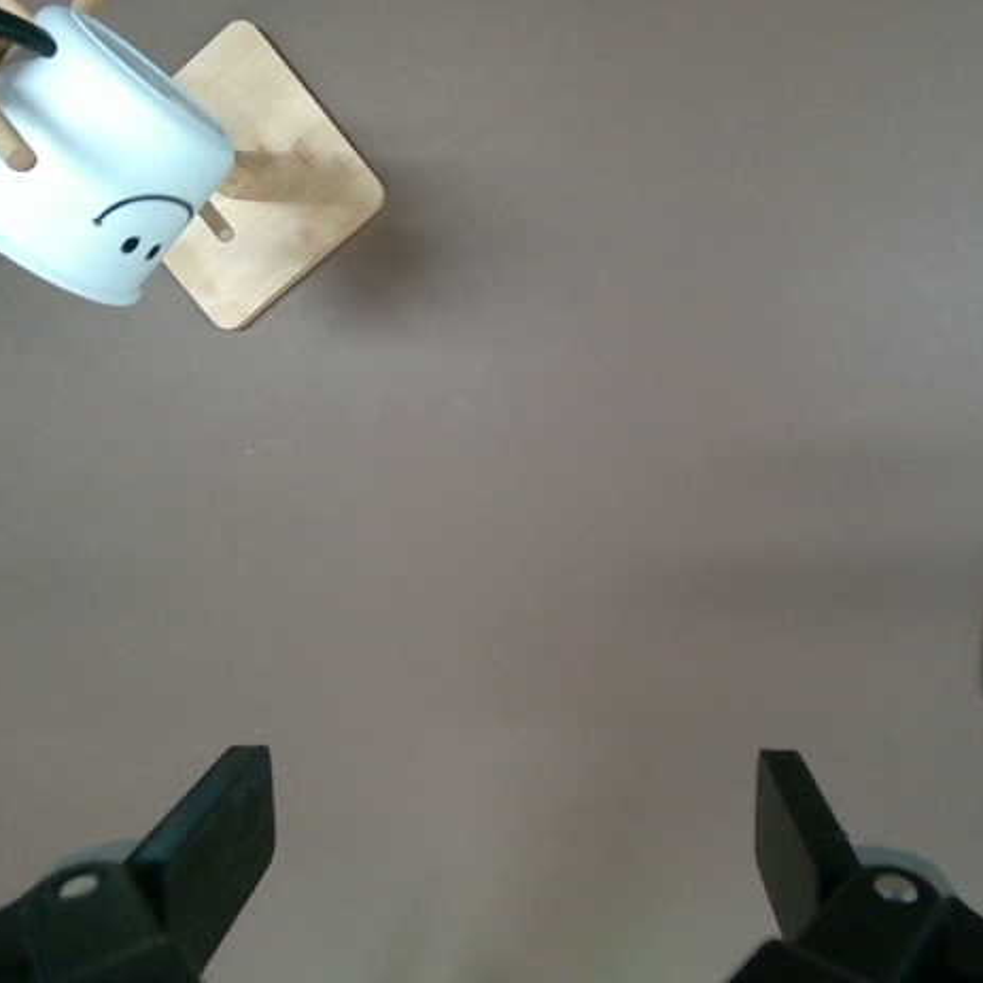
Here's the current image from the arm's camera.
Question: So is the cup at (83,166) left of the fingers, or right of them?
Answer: Left, I think.

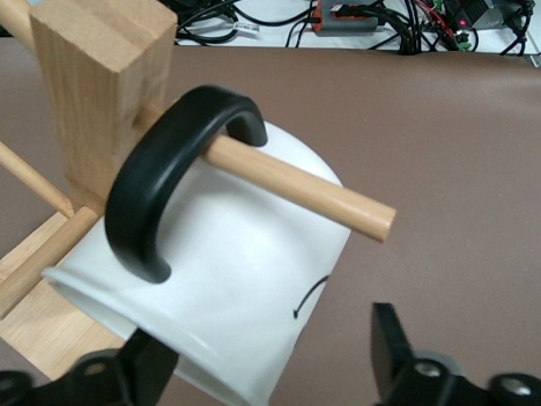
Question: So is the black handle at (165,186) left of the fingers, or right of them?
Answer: Left, I think.

